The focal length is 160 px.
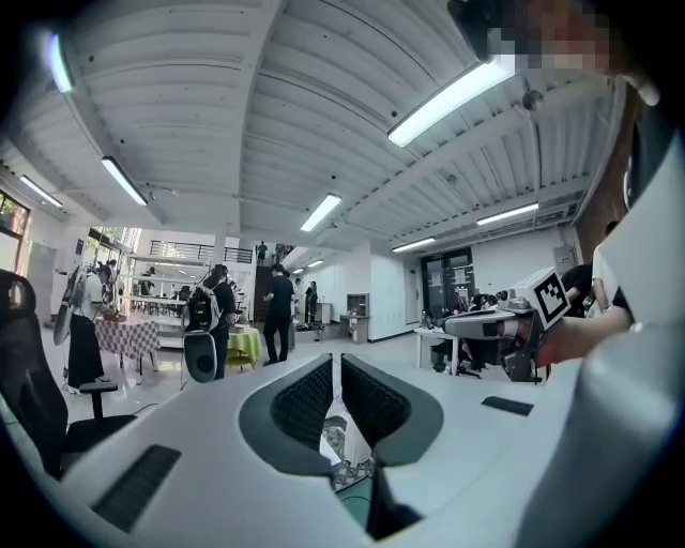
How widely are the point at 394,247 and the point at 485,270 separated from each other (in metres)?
2.780

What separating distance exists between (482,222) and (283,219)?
400.7 cm

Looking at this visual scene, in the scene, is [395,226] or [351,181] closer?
[351,181]

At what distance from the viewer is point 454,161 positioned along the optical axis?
157.4cm

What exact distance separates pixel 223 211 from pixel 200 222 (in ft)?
2.997

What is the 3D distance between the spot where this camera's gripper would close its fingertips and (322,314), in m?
5.304

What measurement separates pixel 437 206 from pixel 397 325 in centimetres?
330.9

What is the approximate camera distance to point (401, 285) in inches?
186.20

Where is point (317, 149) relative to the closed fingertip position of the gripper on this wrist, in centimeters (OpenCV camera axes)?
(-24.9, -152.0, 148.5)

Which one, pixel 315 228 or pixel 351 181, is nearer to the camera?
pixel 351 181

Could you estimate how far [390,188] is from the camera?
2.161 metres

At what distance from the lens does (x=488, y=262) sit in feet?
11.863

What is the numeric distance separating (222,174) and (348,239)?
3.294 meters

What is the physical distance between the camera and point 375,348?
11.292 feet

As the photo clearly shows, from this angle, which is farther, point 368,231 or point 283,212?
point 368,231

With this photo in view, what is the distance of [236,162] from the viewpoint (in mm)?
1469

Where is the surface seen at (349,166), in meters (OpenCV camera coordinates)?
(0.145, -1.434, 1.889)

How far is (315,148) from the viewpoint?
1583mm

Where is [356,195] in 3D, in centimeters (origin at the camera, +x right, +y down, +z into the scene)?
(31.2, -135.4, 255.2)

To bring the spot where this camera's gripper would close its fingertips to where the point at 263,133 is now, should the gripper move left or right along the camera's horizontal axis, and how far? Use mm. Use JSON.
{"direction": "left", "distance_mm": 791}

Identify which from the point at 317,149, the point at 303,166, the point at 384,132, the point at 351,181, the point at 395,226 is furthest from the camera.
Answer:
the point at 395,226

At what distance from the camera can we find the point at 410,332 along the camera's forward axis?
4.704 m

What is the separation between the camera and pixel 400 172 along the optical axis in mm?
1951

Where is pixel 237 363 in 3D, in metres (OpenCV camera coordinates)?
(-1.388, 1.201, 1.870)

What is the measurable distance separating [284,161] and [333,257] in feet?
13.023

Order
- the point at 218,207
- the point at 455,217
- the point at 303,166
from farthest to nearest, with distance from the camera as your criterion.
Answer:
the point at 455,217, the point at 218,207, the point at 303,166

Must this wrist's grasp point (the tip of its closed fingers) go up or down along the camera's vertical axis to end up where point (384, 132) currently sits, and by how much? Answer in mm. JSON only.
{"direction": "up", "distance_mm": 1551}
